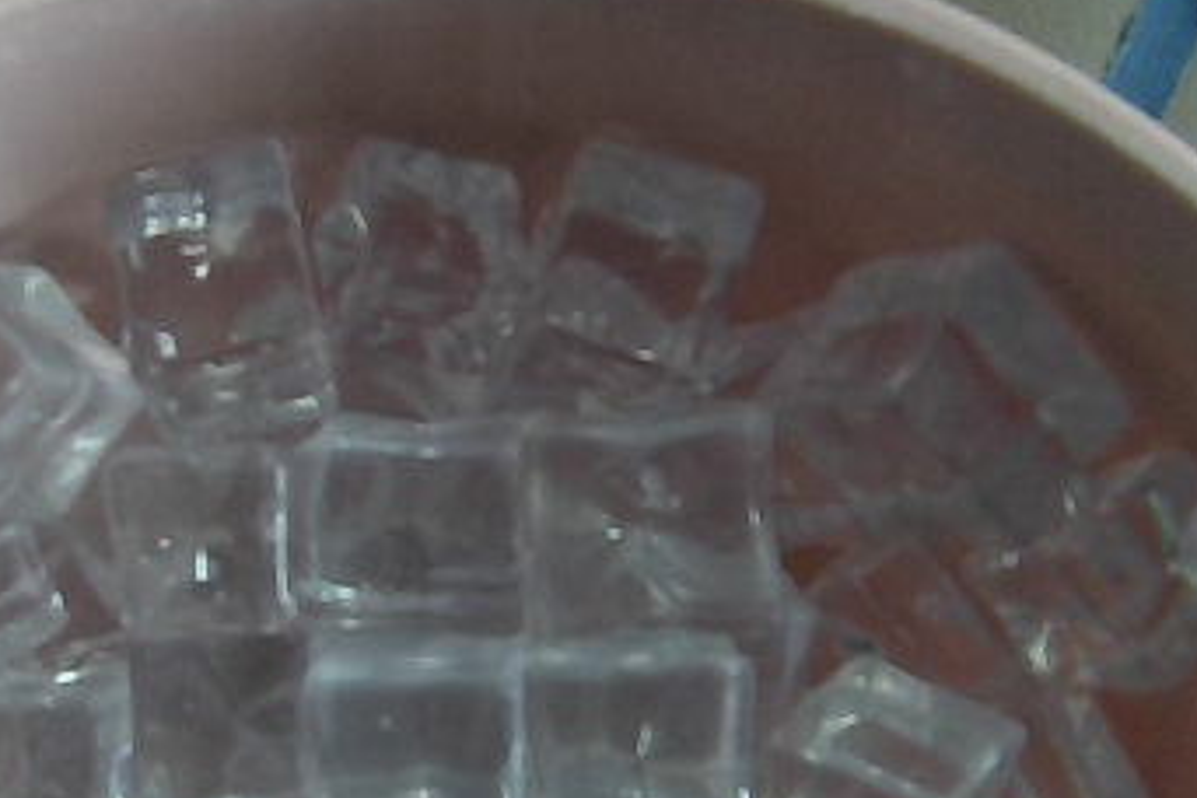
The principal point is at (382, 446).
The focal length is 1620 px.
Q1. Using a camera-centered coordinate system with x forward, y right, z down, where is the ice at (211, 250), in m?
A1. (0.168, -0.018, -0.020)

